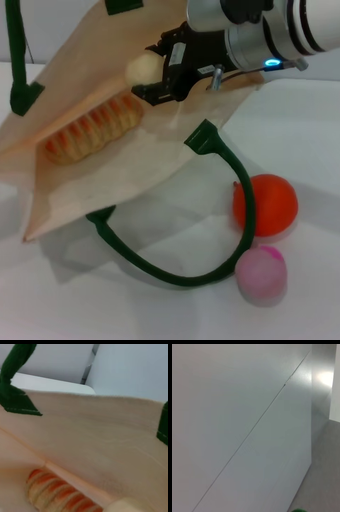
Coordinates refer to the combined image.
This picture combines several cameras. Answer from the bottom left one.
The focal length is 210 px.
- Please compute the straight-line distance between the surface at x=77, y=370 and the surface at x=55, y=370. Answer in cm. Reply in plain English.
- About 7.2 centimeters, straight-line.
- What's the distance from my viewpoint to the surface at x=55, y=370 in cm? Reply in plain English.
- 64.1 centimeters, roughly.
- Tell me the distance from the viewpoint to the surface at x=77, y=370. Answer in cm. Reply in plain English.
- Looks like 66.9 centimeters.
